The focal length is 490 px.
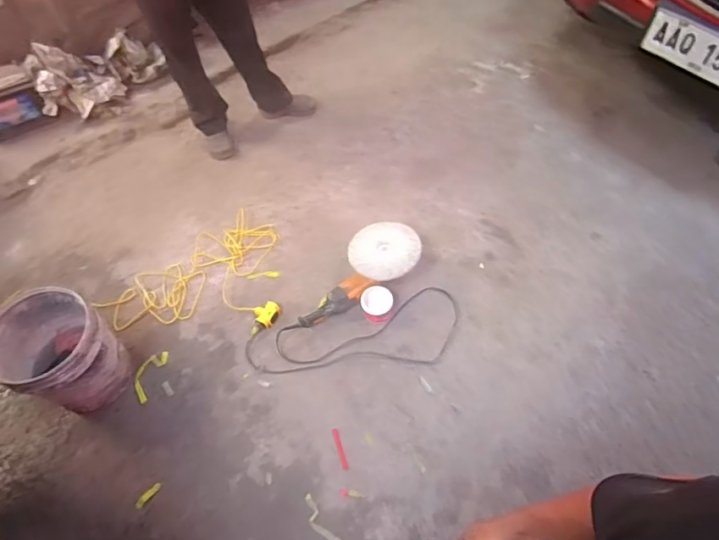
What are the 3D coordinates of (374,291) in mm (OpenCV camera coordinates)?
(55, 75, 1640)

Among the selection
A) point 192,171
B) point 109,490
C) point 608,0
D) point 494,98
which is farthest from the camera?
point 494,98

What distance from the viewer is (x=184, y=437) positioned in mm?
1507

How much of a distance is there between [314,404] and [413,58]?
1815mm

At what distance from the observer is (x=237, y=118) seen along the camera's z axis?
2192mm

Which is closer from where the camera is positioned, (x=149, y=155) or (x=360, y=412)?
(x=360, y=412)

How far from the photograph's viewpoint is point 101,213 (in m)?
1.95

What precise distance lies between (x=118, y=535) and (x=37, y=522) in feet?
0.75

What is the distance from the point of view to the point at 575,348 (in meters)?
1.60

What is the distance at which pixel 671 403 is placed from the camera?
1.46 m

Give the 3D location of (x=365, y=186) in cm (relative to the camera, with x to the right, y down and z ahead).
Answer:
(2.9, -32.4, 196.0)

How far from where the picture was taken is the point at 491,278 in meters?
1.77

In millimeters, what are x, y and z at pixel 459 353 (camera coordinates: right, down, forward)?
(334, 277, 1595)

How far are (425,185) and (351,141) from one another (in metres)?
0.40

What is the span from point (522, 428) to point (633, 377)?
0.40 m

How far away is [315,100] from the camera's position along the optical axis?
7.544 feet

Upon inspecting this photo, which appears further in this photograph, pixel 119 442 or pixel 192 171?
pixel 192 171

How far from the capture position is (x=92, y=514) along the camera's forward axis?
4.500 feet

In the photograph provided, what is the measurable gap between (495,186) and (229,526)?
1.57 m

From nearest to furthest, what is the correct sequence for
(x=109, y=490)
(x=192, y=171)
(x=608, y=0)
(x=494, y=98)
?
1. (x=109, y=490)
2. (x=608, y=0)
3. (x=192, y=171)
4. (x=494, y=98)

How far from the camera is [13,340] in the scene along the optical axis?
1.43m

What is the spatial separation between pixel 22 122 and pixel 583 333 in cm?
234.9

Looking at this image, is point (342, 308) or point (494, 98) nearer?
point (342, 308)
